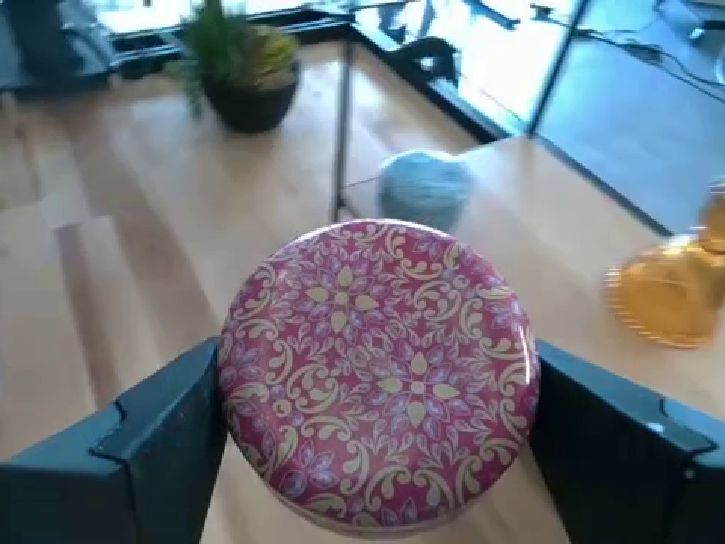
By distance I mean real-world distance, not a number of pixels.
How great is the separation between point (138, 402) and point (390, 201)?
270mm

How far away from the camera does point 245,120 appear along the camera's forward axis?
1.549ft

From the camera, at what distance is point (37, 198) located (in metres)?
0.399

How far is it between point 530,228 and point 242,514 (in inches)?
10.73

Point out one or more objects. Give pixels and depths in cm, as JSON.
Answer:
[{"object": "pink round holder", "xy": [379, 363], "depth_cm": 8.9}]

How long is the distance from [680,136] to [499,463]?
8.538 ft

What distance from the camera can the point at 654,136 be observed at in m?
2.190

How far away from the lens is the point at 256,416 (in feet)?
0.274

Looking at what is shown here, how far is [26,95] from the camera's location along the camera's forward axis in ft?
1.586

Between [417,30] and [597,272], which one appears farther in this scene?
[417,30]

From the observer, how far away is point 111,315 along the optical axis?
33.2 cm

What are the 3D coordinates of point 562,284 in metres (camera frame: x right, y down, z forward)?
(0.134, 0.009, 0.337)

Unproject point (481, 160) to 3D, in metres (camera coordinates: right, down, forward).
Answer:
(0.099, -0.093, 0.417)

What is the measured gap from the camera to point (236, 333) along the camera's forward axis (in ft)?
0.299

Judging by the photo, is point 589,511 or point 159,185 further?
point 159,185

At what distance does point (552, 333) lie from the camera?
0.310m

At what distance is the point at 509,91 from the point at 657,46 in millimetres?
1123
